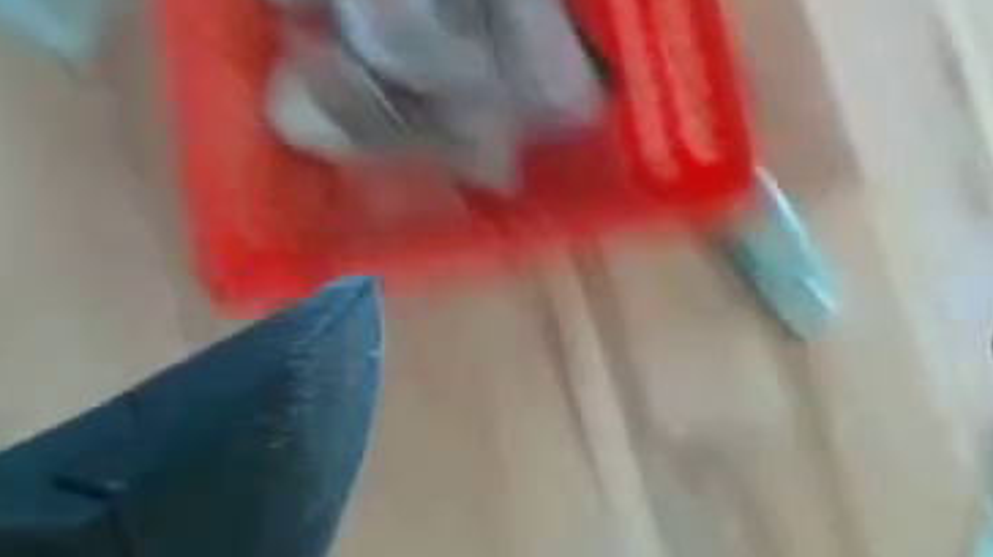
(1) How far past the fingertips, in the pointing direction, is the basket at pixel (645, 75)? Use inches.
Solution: The forward offset of the basket at pixel (645, 75) from the gripper's fingertips along the gripper's axis is 4.9 in.
